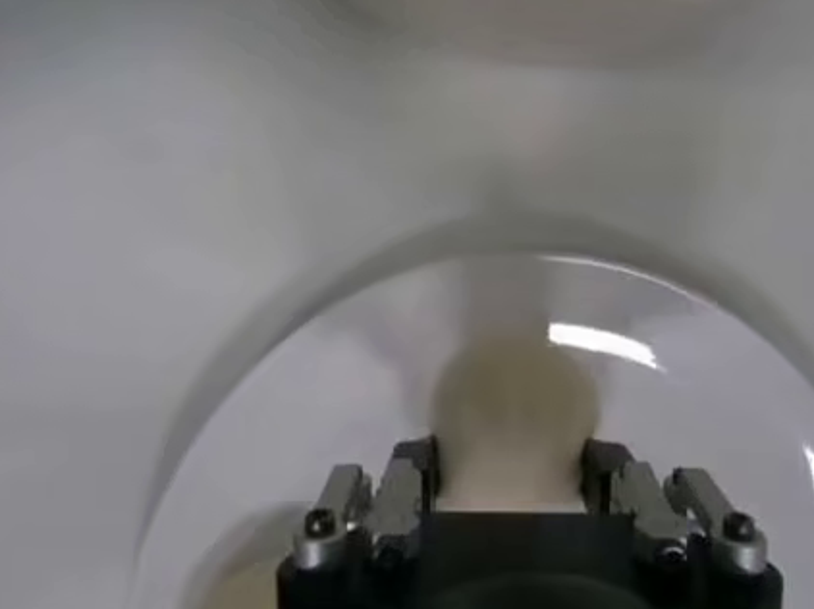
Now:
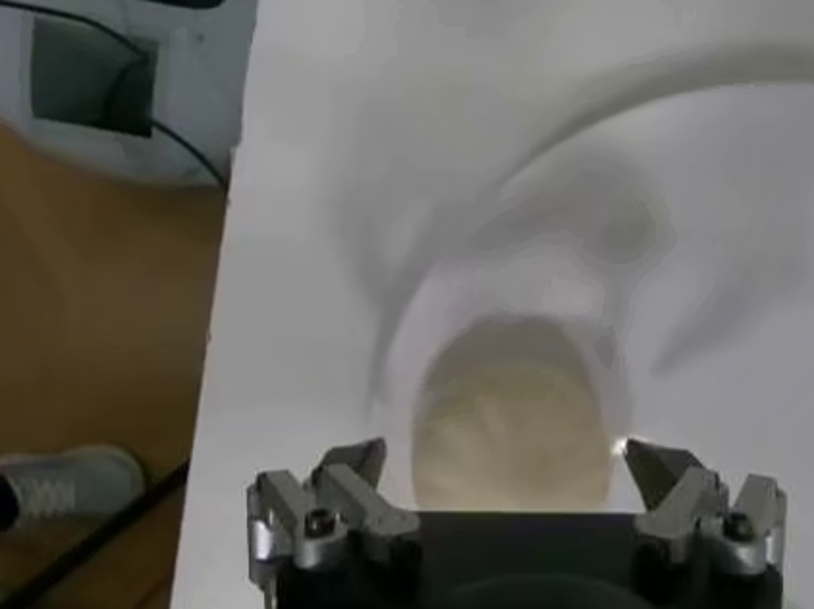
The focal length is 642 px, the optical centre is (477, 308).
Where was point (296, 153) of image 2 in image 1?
[24, 381]
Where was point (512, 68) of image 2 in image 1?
[237, 266]
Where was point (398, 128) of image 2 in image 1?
[130, 340]
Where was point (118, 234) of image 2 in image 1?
out of view
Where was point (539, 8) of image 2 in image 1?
[255, 207]
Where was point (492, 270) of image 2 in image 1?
[234, 474]
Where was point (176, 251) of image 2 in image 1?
hidden
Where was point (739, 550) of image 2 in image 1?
on the gripper
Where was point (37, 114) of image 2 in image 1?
out of view
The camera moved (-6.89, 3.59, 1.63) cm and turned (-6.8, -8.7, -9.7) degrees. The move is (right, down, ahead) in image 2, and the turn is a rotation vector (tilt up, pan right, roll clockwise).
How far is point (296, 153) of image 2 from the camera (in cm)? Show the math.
Match in image 1: (24, 381)
Lens distortion: small
Without the rotation = (24, 381) rotated by (6.8, 8.7, 9.7) degrees = (157, 239)
Parallax in x = 157 − 296 = -139 px
Pixels from centre = 157 − 477 = -320 px
Depth = (focal length × move right − pixels from centre × move ahead) ÷ parallax = (642 × (-6.89) − (-320) × 1.63) ÷ (-139) = (-4423.38 − (-521.6)) ÷ (-139) = -3901.78 ÷ (-139) = 28.1 cm
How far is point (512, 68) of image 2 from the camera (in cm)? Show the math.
Match in image 1: (237, 266)
Lens distortion: small
Without the rotation = (237, 266) rotated by (6.8, 8.7, 9.7) degrees = (356, 161)
Parallax in x = 356 − 512 = -156 px
Pixels from centre = 356 − 477 = -121 px
Depth = (focal length × move right − pixels from centre × move ahead) ÷ parallax = (642 × (-6.89) − (-121) × 1.63) ÷ (-156) = (-4423.38 − (-197.23)) ÷ (-156) = -4226.15 ÷ (-156) = 27.1 cm
